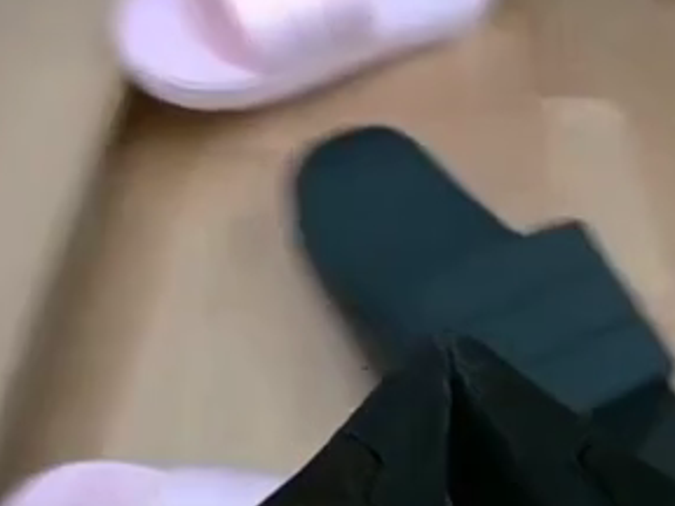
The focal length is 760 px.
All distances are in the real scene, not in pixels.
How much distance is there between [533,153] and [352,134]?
0.109 m

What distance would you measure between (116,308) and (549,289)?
0.192 m

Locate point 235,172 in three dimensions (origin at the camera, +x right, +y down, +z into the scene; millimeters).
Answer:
(-54, -43, 407)

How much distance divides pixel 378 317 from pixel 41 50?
25.1 centimetres

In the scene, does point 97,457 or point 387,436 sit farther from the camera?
point 97,457

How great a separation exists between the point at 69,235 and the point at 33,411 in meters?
0.073

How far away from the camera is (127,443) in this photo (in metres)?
0.299

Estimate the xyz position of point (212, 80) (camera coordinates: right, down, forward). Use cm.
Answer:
(-6.5, -9.0, 39.7)

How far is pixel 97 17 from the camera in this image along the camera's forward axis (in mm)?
429

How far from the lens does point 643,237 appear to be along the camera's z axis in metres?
0.367

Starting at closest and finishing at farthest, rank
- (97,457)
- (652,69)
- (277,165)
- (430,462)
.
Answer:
(430,462)
(97,457)
(277,165)
(652,69)

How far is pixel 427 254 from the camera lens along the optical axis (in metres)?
0.320

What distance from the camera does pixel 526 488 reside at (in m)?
0.064

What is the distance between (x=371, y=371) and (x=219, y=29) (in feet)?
0.664

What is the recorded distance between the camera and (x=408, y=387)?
8.4 cm

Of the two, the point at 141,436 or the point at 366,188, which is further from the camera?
the point at 366,188

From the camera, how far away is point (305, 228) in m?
0.340

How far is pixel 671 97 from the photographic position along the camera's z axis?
17.53 inches

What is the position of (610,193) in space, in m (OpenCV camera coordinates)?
(0.143, -0.031, 0.390)

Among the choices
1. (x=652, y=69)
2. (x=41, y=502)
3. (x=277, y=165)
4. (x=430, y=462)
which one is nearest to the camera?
(x=430, y=462)

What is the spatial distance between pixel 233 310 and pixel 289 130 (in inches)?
5.16

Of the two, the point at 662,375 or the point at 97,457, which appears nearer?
the point at 662,375

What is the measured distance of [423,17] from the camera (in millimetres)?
465
